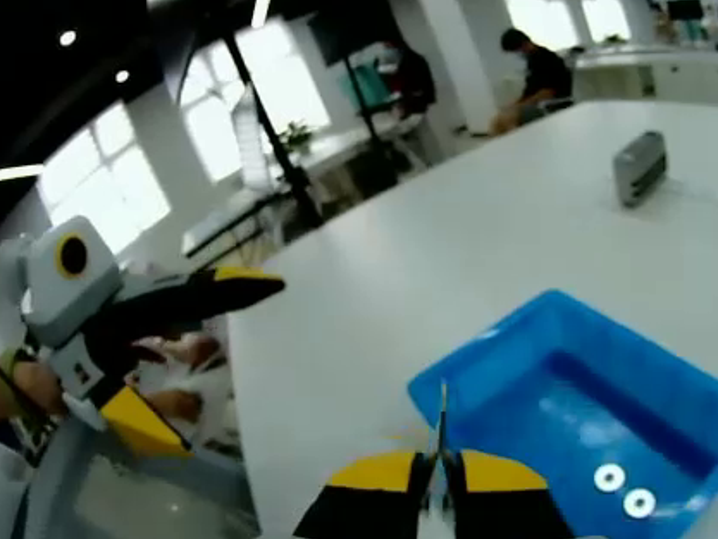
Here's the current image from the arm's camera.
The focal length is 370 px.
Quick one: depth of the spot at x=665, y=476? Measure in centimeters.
~12 centimeters

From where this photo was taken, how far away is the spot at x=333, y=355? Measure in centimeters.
~37 centimeters

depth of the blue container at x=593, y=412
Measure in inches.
~7 inches

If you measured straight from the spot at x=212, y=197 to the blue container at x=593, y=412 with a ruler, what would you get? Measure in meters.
~4.23 meters

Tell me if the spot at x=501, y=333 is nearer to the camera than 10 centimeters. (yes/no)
no

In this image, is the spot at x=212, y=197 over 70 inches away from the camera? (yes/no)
yes

